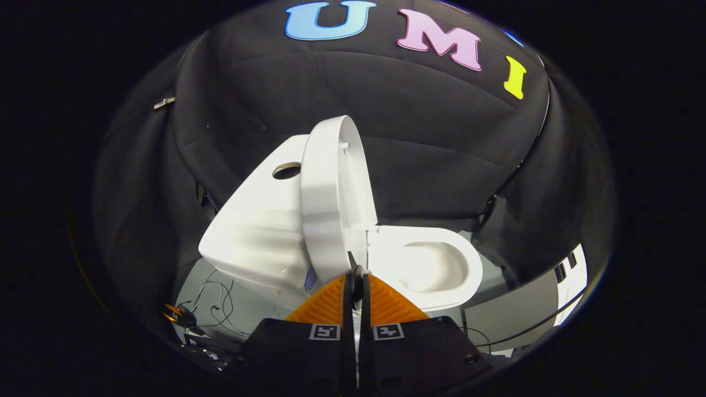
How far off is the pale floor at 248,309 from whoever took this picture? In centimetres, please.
Its depth is about 55.5 cm.
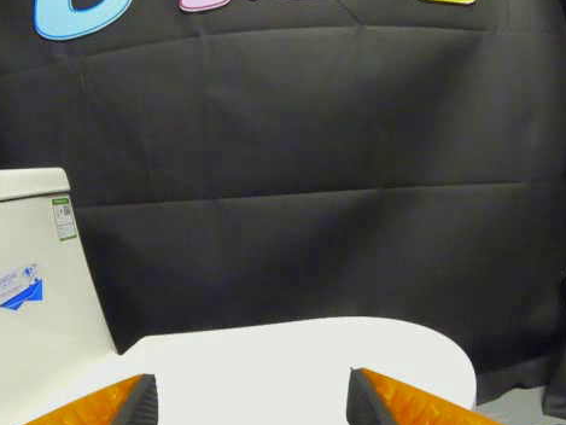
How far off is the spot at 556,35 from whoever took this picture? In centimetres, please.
Its depth is about 70.6 cm.
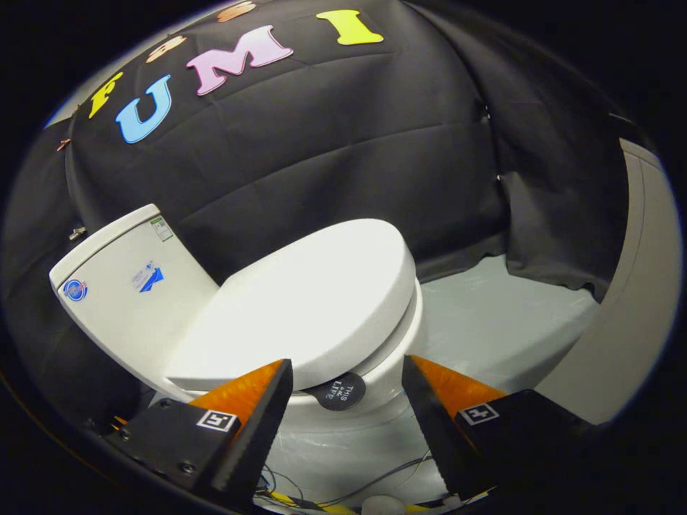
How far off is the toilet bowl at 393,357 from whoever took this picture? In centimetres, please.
Its depth is about 22.1 cm.
